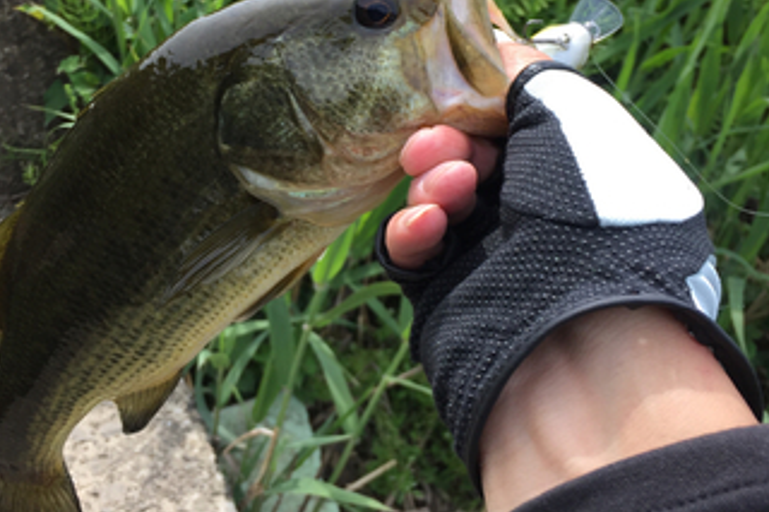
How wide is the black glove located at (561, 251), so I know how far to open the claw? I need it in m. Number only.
0.105
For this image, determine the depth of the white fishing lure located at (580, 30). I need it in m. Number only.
0.434
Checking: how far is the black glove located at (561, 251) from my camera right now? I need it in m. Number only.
0.366
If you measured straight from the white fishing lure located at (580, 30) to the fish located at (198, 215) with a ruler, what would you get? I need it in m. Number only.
0.155
